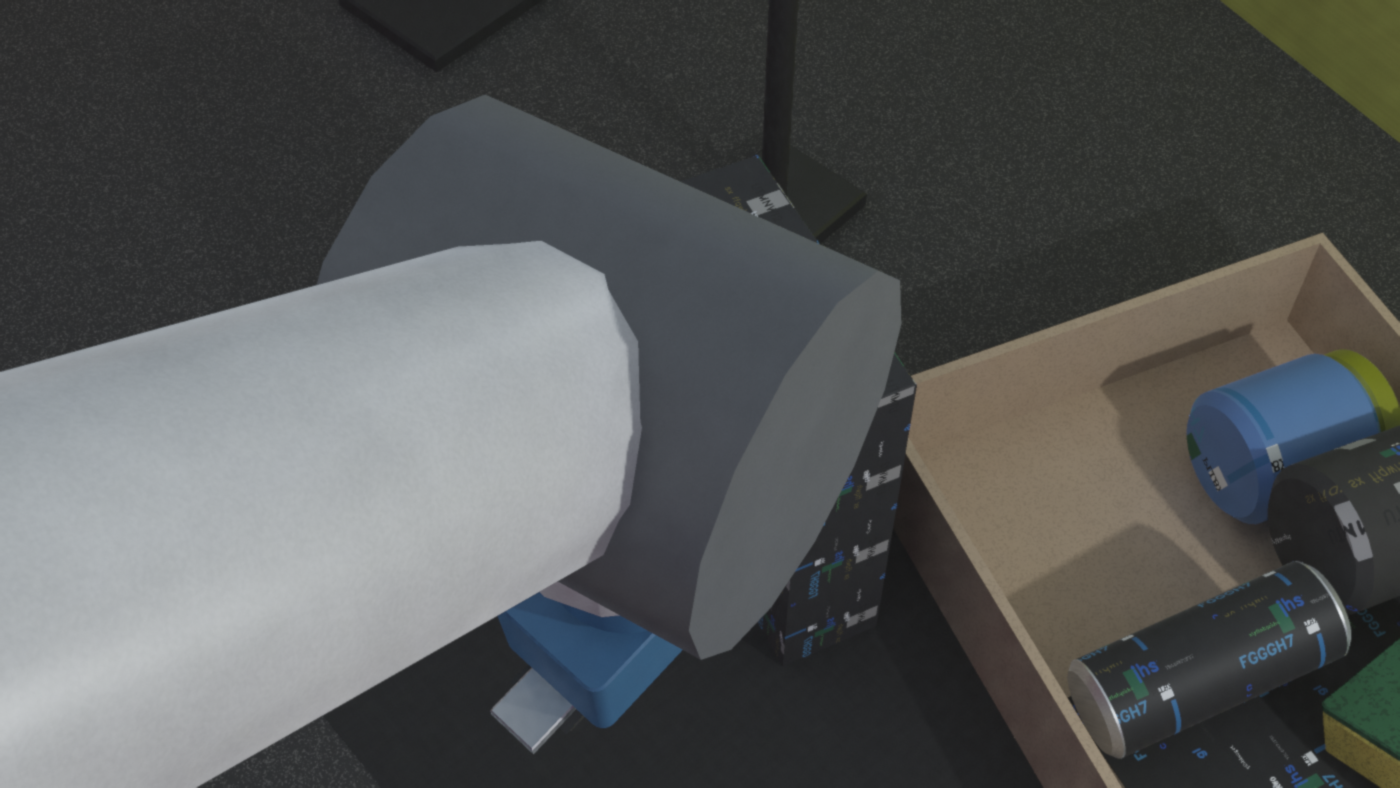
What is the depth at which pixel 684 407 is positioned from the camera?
29.4cm

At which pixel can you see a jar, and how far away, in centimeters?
(1283, 424), 94.2 centimeters

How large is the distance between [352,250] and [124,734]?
5.07 inches

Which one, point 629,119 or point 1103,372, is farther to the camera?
point 629,119

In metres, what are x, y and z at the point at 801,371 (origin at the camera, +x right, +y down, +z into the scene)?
(0.017, -0.004, 0.299)

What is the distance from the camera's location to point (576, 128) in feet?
3.899

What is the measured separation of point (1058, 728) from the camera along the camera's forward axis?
85.6 centimetres

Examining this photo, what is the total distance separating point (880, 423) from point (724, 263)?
493 mm

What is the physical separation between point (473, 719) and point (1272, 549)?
456 millimetres

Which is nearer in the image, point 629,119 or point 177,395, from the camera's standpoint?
point 177,395

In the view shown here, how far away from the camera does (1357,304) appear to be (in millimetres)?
1012

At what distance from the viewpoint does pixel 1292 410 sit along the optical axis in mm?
946

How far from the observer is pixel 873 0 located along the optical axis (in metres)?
1.268

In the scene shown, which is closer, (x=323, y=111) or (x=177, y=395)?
(x=177, y=395)

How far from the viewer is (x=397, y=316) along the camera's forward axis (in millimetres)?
266

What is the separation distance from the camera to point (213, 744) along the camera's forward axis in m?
0.223

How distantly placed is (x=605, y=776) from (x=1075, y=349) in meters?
0.362

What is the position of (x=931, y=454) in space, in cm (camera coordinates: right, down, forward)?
(13.6, 3.6, 102.3)
